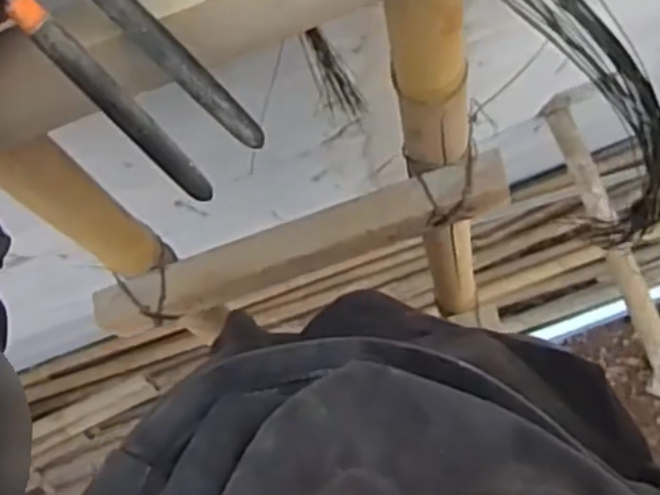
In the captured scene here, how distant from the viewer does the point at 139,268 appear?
0.68m

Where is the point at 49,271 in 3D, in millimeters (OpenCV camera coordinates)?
(-460, 39, 1259)

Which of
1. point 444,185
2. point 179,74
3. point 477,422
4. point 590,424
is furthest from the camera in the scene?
point 444,185

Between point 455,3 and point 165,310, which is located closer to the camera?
point 455,3

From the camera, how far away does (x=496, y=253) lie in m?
2.91

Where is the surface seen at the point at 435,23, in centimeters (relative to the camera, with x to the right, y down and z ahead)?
(6.8, -14.5, 50.8)

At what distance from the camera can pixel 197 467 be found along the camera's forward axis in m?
0.29

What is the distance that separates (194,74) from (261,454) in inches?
7.46

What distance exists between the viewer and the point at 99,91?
0.36 metres

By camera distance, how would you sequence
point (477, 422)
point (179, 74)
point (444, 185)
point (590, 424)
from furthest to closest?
1. point (444, 185)
2. point (590, 424)
3. point (179, 74)
4. point (477, 422)

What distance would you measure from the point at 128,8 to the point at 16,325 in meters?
1.00

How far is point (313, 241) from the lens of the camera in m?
0.69

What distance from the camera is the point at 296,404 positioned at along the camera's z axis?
0.32 m

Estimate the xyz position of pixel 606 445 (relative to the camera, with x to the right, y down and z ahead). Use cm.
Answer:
(17.3, 12.4, 49.6)

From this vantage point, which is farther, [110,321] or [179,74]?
[110,321]

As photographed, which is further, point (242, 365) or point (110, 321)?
point (110, 321)

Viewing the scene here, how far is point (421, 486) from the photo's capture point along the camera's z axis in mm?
321

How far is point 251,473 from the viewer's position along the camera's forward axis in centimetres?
27.8

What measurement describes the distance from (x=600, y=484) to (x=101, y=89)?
26.9cm

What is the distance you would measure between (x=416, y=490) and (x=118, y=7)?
0.25m

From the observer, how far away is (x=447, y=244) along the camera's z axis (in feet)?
2.78

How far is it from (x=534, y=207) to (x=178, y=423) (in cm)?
258.1

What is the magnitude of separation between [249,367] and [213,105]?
0.432 feet
